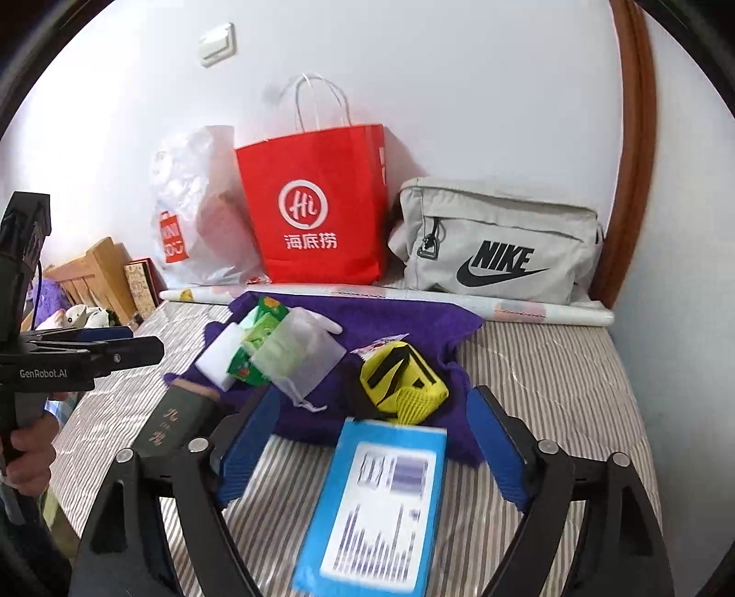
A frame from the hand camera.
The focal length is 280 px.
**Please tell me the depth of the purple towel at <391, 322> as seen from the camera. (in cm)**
40 centimetres

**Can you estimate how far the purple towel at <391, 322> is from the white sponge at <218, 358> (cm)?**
24 centimetres

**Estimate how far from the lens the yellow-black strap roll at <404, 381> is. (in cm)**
27 centimetres

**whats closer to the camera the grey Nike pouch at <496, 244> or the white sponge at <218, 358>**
the white sponge

